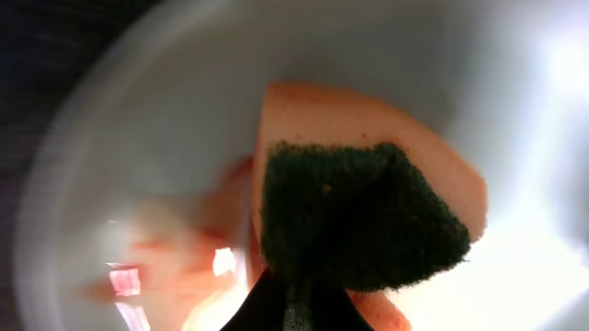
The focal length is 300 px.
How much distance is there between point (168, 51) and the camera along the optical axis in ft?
0.24

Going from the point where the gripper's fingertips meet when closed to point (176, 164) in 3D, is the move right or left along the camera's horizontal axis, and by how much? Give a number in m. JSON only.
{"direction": "left", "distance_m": 0.034}

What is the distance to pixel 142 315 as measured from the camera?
0.10m

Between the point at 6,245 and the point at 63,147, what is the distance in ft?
0.13

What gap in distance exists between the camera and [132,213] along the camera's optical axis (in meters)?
0.09

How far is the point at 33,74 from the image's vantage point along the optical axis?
71 millimetres

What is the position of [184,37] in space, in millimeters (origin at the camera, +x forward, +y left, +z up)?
(73, 28, 32)

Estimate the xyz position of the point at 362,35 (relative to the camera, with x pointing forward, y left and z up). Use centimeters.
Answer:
(8.7, -1.9, 3.8)

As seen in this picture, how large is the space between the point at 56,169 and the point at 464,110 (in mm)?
120

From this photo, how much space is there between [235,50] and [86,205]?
6.3 cm

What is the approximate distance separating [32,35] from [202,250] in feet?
0.24

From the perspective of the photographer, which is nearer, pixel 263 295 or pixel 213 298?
pixel 263 295

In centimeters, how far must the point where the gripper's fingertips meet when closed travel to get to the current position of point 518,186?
8.1

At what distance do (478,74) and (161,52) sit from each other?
8.7cm

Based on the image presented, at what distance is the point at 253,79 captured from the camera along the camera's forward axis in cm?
8.1

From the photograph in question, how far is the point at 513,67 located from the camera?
8.5 cm

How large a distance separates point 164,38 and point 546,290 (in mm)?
165

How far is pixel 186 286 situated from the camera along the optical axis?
0.351 ft

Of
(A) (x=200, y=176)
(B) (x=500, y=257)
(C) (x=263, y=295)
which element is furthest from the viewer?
(B) (x=500, y=257)

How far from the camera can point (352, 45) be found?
0.288ft

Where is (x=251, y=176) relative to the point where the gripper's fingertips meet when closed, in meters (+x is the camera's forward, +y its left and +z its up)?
(0.000, 0.014, 0.030)

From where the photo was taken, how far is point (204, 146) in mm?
86

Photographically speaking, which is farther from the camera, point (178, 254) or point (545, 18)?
point (178, 254)

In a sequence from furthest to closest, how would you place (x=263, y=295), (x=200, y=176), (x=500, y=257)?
(x=500, y=257), (x=200, y=176), (x=263, y=295)

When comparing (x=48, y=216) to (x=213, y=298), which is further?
(x=213, y=298)

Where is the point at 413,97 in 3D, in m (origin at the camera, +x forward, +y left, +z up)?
(0.096, -0.038, 0.022)

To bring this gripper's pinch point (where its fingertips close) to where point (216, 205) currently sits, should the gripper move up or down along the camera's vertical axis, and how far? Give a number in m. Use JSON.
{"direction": "up", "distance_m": 0.021}
